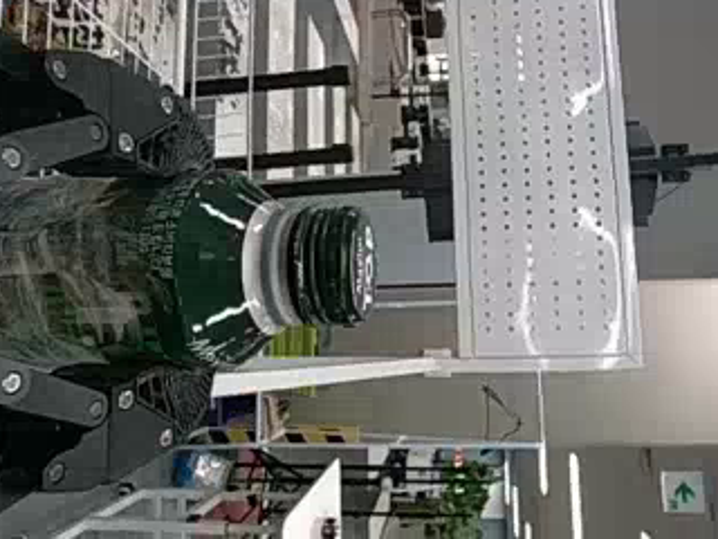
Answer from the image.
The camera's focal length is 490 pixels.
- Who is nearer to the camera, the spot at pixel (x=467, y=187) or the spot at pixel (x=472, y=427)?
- The spot at pixel (x=467, y=187)
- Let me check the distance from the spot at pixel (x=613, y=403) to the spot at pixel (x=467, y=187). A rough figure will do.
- Around 1.9 metres
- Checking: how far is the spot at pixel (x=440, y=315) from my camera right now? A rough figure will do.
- Around 2.2 metres
